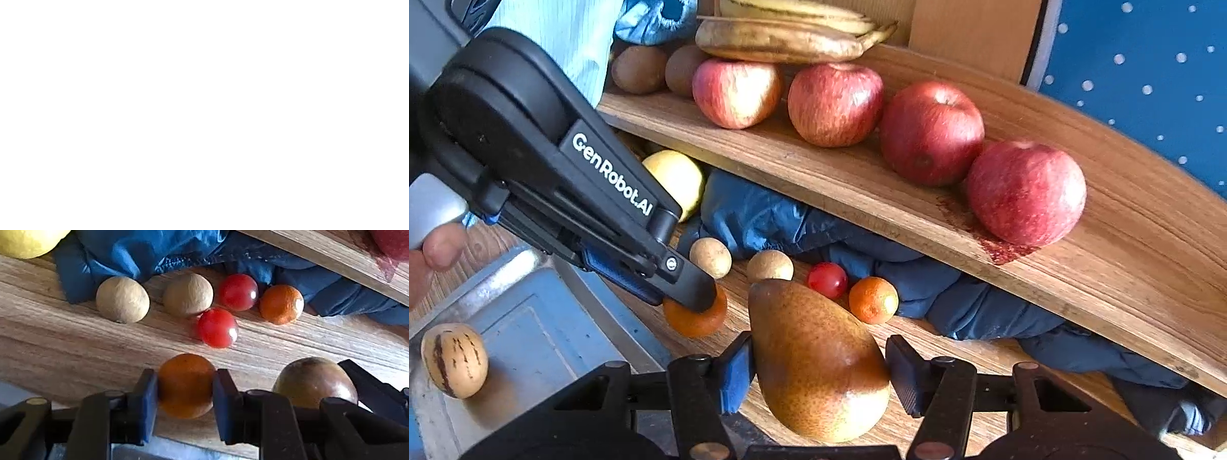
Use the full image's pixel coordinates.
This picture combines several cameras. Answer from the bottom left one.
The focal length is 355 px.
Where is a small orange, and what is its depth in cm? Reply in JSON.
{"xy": [185, 384], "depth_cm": 13.9}
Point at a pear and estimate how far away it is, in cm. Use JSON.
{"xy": [316, 382], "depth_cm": 15.0}
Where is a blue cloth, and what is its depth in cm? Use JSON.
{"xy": [133, 233], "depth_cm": 18.8}
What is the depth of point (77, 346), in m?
0.192
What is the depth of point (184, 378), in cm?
14.0
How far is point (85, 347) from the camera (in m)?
0.193
